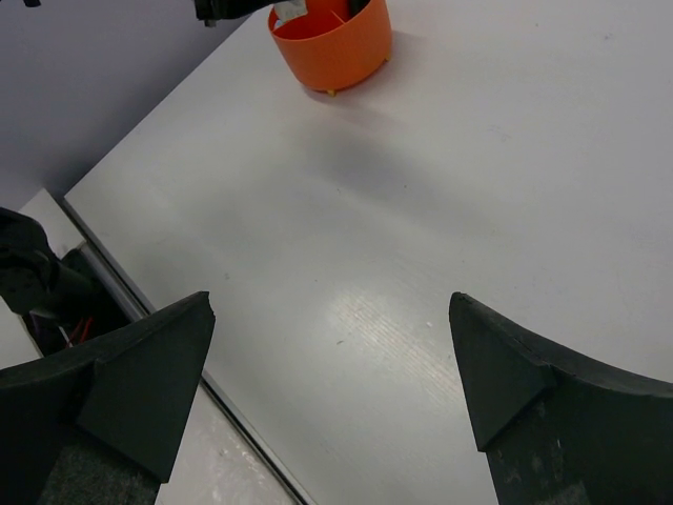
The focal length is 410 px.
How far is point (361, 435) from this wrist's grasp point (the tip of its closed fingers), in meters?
0.23

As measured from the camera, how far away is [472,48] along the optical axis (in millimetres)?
511

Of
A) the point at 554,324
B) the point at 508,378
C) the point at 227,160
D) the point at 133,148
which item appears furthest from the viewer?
the point at 133,148

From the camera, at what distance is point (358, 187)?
466mm

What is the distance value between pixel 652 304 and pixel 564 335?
2.68 inches

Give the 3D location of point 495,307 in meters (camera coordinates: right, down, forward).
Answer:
(0.128, 0.049, 0.350)

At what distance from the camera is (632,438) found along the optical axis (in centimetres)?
5.4

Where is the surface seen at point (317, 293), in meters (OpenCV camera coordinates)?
(-0.029, 0.044, 0.418)

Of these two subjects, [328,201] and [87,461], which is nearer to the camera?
[87,461]

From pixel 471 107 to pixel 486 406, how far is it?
42.3 cm

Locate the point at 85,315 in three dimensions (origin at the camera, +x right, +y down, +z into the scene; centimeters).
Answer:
(-31.5, 7.9, 49.6)

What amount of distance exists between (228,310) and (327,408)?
0.517 ft

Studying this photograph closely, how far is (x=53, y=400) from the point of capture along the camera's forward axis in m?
0.07

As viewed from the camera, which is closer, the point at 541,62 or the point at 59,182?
the point at 541,62

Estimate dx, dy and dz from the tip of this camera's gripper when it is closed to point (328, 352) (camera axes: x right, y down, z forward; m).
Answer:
(-0.010, 0.077, 0.233)

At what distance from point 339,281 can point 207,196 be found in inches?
9.52

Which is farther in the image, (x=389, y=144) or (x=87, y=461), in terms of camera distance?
(x=389, y=144)

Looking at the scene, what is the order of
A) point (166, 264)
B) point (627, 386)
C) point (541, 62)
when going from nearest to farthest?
point (627, 386) < point (541, 62) < point (166, 264)

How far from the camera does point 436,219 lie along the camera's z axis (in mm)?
411

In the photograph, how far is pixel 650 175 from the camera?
0.36 m

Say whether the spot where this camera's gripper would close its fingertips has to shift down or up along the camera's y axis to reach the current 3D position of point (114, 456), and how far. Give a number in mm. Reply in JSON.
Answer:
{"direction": "down", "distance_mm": 25}

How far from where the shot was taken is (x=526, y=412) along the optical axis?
0.281 ft

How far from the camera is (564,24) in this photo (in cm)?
47.9

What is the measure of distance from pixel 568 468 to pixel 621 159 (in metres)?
0.39

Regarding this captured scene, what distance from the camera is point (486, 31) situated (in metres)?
0.52

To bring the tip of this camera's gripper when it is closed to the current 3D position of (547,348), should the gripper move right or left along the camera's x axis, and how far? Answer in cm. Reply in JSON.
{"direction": "right", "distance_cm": 5.2}

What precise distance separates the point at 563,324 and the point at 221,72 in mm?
636
